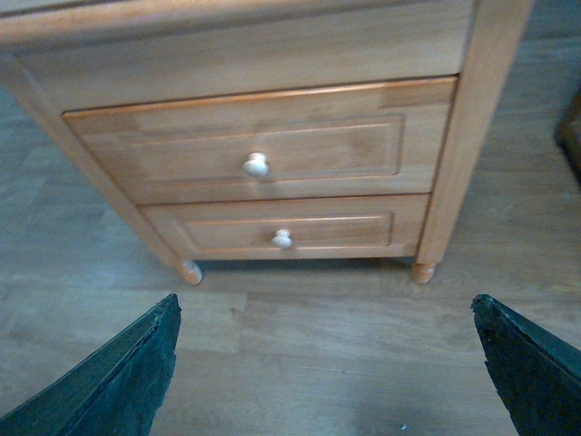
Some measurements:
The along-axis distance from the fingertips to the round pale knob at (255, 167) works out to 0.271 meters.
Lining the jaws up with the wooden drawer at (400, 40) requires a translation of 0.073 meters right and 0.053 meters up.
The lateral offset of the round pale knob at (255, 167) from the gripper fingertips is 0.045 meters left.
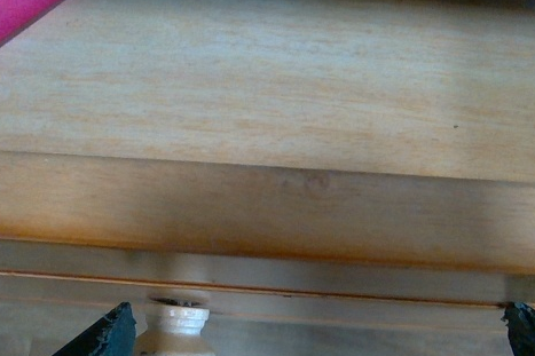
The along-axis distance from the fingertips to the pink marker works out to 0.116 meters.
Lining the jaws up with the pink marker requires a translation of 0.111 meters left and 0.050 meters up.
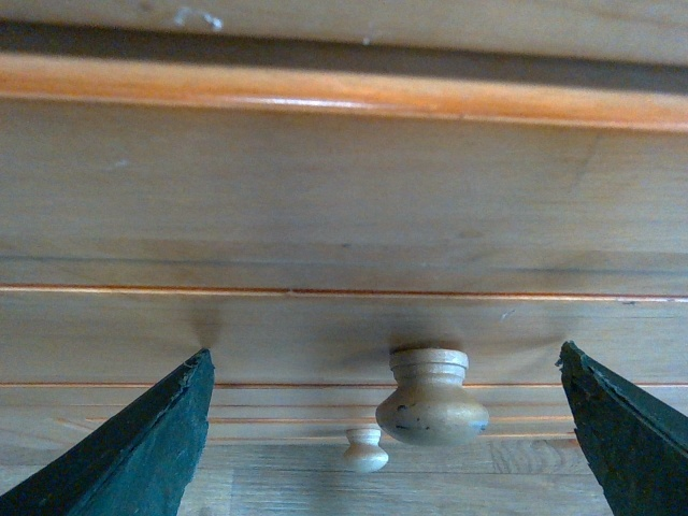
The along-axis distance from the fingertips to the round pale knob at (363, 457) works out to 0.066 meters.
